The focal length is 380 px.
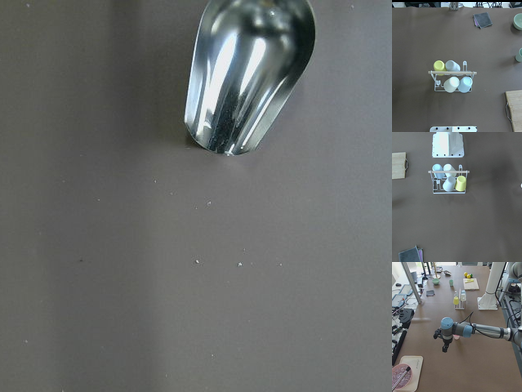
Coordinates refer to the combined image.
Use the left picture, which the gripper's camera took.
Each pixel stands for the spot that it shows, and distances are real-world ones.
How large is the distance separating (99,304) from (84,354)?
0.157 feet

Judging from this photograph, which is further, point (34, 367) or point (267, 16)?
point (34, 367)

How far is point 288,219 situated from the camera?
13.80 inches

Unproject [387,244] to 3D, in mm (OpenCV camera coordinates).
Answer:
(180, 46, 350)

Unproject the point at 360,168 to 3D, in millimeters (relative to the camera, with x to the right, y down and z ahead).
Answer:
(154, -26, 350)

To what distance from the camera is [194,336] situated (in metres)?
0.351

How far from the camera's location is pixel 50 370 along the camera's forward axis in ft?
1.149

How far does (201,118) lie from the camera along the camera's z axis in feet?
1.081

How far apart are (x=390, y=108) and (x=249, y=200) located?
15.7 centimetres

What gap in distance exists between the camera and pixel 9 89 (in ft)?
1.150

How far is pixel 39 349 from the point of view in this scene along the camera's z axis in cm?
35.0

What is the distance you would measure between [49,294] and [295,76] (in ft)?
0.968

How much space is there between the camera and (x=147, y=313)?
0.351 meters

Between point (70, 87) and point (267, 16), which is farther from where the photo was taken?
point (70, 87)

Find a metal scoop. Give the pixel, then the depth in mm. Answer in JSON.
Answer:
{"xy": [250, 74], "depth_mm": 327}

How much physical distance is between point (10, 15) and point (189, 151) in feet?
0.680

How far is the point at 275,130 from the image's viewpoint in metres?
0.350
